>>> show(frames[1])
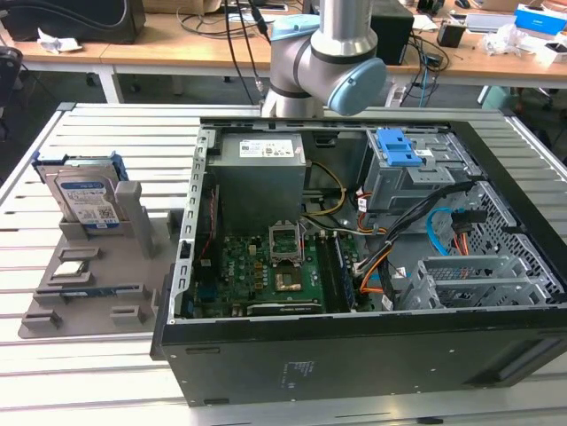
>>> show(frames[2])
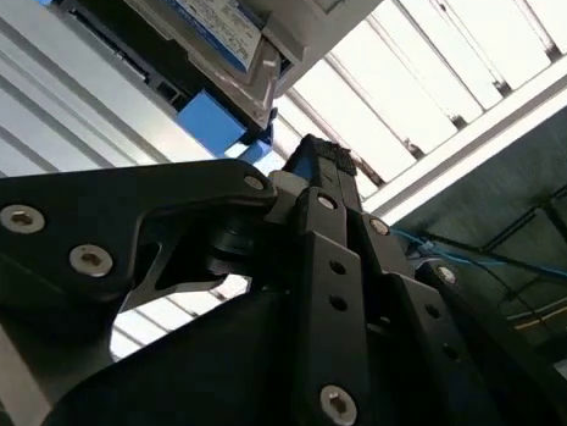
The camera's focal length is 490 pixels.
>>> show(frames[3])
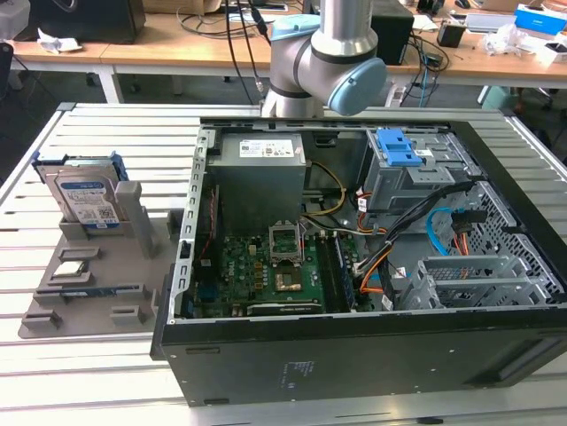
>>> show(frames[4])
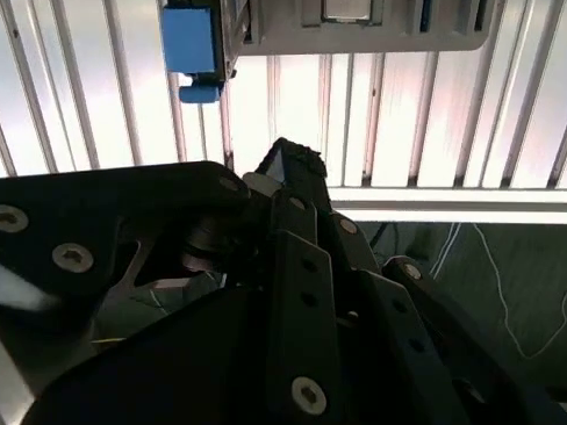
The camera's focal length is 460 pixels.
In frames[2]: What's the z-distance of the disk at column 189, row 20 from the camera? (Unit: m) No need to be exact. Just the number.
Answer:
0.22
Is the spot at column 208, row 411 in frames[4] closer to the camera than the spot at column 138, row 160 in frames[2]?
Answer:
yes
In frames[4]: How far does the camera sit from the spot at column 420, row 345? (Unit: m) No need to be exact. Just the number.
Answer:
0.09
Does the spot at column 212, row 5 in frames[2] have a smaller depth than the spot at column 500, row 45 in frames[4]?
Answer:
yes
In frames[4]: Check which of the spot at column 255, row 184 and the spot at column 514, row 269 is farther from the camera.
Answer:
spot at column 514, row 269
